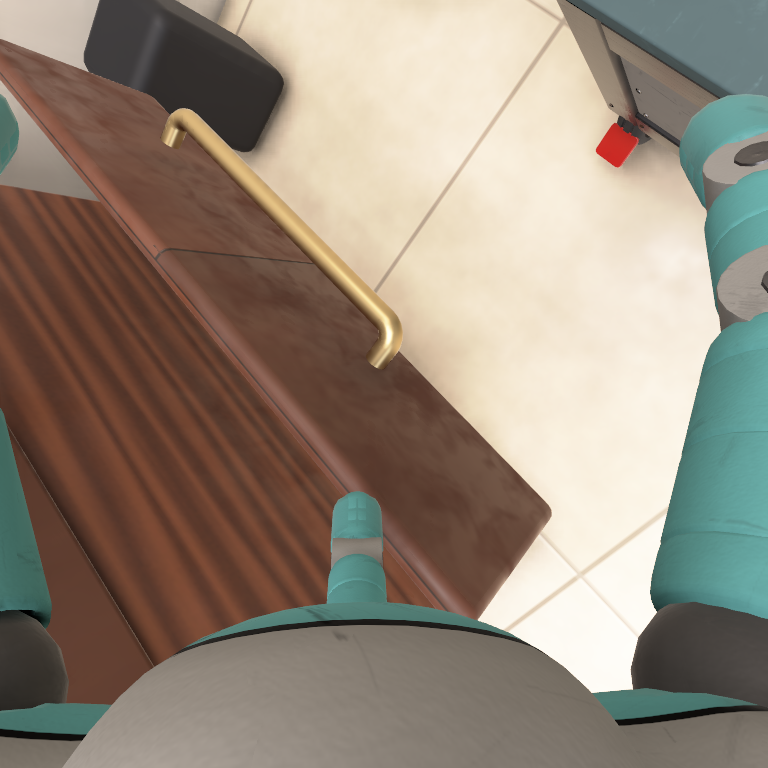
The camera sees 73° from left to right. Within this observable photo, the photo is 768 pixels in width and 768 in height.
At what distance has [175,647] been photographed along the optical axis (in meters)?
0.299

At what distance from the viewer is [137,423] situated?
40.2 centimetres

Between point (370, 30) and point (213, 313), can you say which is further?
point (370, 30)

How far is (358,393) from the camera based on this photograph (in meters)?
0.335

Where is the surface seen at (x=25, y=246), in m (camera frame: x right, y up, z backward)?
(-0.330, 0.126, -0.477)

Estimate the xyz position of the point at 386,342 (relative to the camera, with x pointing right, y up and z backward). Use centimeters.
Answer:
(0.2, 2.7, -33.3)

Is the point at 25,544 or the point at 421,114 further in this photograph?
the point at 421,114

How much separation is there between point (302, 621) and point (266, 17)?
94.4 centimetres

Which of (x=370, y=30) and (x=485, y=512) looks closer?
(x=485, y=512)

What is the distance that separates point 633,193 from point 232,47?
1.755 ft

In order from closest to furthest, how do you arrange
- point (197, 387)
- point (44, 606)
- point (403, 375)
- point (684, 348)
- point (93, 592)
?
point (44, 606)
point (93, 592)
point (403, 375)
point (197, 387)
point (684, 348)

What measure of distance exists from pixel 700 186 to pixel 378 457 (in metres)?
0.210

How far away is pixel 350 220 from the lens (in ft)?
2.440

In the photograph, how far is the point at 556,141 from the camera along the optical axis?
1.929 ft

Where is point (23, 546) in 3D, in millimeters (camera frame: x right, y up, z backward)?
(-45, -20, -64)

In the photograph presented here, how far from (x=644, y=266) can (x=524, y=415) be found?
215mm

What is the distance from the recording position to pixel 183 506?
1.218 ft

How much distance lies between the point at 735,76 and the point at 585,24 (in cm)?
10.9

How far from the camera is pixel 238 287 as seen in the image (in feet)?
1.136

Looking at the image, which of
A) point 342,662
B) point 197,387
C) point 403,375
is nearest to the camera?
point 342,662

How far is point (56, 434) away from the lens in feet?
1.165

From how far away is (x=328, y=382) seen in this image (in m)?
0.324

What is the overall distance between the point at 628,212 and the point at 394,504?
1.506 feet
